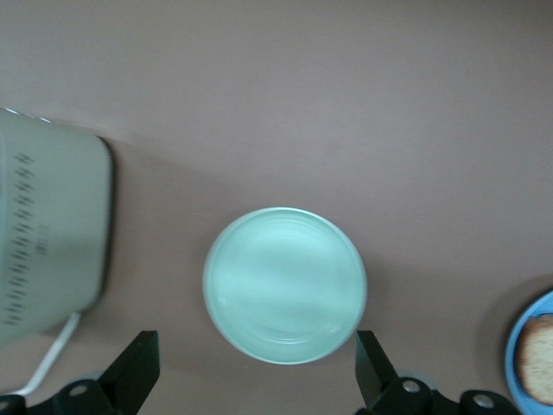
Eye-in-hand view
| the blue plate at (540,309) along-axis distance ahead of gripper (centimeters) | 21.7 |
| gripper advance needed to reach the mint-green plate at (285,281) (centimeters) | 26.6 |
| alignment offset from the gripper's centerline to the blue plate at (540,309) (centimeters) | 31.4 right / 7.1 down |
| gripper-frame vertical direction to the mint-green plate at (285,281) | down |
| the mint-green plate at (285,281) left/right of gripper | right |
